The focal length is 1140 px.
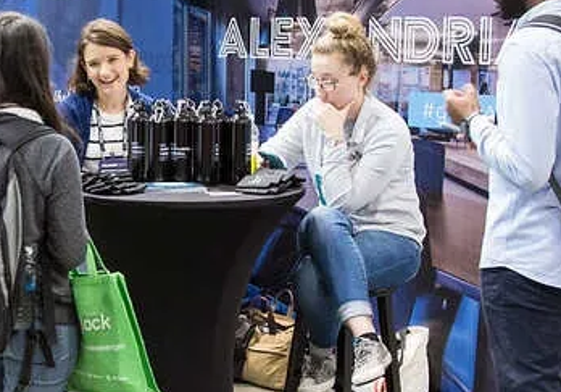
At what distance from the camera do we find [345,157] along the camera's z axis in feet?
10.5

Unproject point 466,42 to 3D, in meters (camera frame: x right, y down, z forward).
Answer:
(0.65, -0.54, 4.03)

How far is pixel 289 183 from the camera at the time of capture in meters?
2.85

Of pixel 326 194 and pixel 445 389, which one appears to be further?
pixel 445 389

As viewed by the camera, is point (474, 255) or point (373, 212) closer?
point (373, 212)

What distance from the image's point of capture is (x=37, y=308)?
2363 millimetres

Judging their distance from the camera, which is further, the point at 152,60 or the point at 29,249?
the point at 152,60

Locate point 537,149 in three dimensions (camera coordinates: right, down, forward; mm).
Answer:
(526, -96, 2357)

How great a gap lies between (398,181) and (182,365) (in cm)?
84

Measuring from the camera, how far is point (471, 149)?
13.2ft

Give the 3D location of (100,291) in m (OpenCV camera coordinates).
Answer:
(-0.38, 0.20, 2.39)

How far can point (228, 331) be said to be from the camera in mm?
2859

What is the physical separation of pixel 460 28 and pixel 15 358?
7.34 ft

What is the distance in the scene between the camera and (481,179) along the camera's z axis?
401cm

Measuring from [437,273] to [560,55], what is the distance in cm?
190

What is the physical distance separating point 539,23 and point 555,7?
0.06 m

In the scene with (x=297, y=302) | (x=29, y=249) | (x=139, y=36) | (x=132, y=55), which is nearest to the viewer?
(x=29, y=249)

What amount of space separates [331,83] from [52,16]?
1.56 metres

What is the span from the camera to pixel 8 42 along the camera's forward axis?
7.70ft

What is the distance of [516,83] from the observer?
7.81ft

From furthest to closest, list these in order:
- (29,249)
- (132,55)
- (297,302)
1. (132,55)
2. (297,302)
3. (29,249)

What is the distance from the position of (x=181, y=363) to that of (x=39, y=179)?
69cm

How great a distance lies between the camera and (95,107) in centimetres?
368
